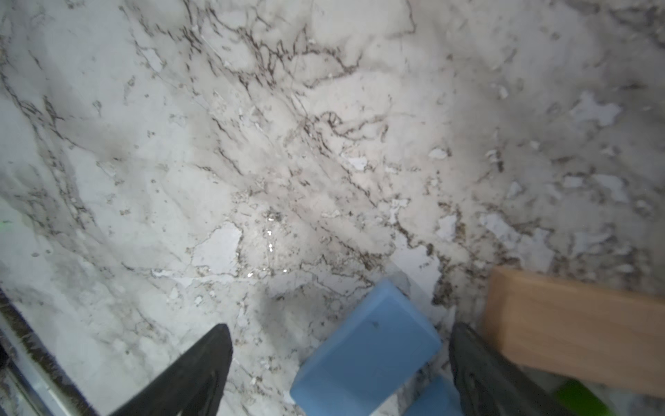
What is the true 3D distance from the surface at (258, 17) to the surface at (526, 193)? around 0.14 m
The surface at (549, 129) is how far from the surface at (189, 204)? around 0.16 m
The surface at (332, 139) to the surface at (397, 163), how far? around 0.03 m
